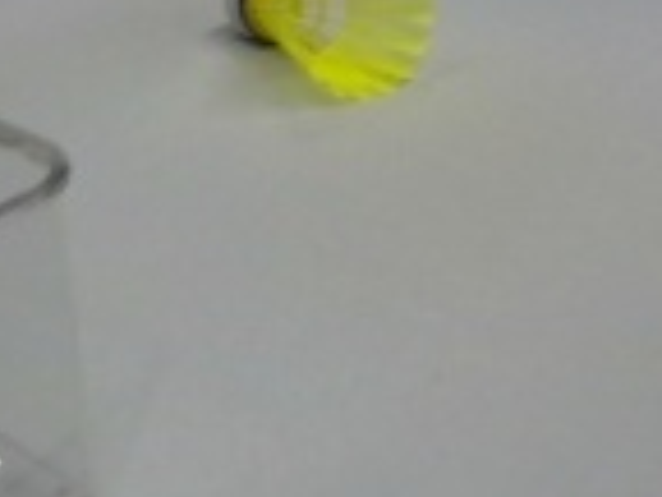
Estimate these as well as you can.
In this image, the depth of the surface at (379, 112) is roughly 34.9 cm.
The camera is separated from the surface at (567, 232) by 28.9 cm.
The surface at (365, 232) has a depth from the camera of 28.4 cm.
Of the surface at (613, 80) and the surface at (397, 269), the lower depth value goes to the surface at (397, 269).
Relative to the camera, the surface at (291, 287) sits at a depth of 25.9 cm.
